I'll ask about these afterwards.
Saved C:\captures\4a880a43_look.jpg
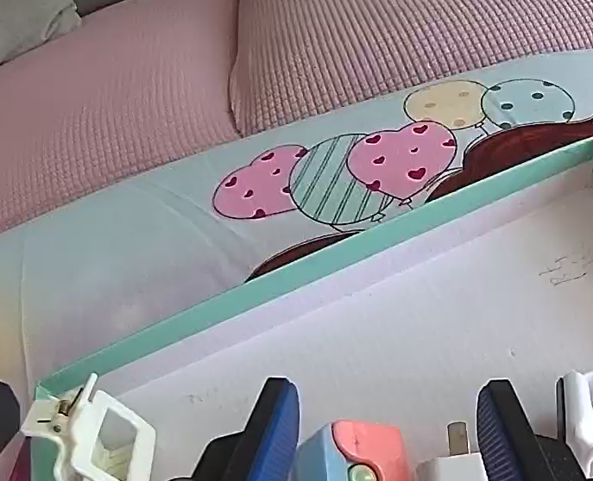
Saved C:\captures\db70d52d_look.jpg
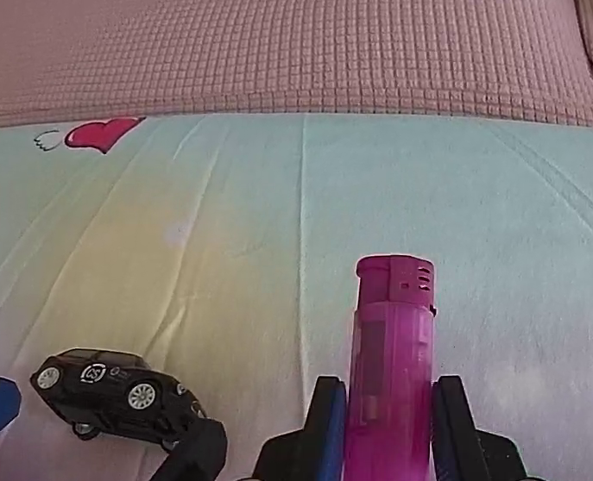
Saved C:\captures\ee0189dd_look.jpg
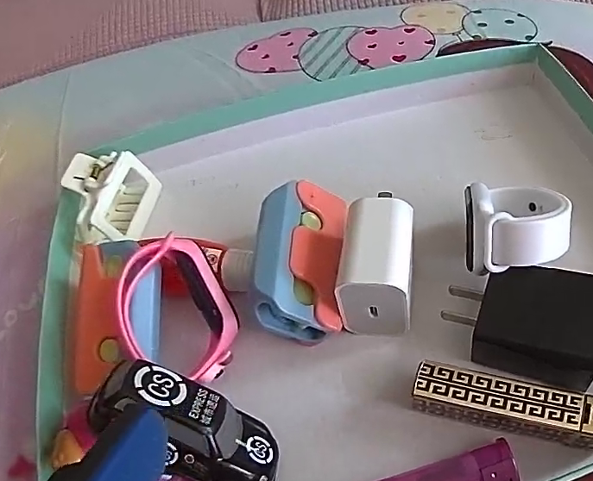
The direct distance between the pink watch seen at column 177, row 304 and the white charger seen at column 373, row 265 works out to 10 cm.
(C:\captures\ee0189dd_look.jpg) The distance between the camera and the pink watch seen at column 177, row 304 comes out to 25 cm.
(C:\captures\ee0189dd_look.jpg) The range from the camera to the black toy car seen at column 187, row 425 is 17 cm.
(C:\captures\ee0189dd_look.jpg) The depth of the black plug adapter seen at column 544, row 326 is 18 cm.
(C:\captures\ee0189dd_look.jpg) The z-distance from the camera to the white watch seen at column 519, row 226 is 19 cm.
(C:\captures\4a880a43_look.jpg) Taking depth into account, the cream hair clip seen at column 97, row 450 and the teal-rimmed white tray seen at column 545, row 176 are 22 cm apart.
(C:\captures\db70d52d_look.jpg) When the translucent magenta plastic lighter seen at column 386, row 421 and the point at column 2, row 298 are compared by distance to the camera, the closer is the translucent magenta plastic lighter seen at column 386, row 421.
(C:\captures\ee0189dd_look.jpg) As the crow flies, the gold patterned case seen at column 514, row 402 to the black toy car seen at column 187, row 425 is 11 cm.
